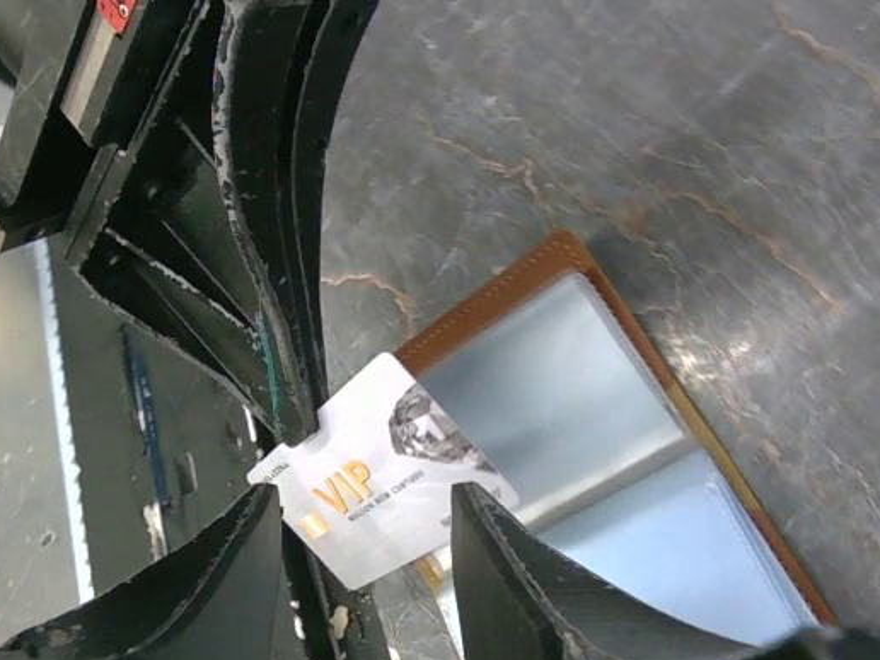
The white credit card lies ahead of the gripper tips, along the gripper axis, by 38 mm.
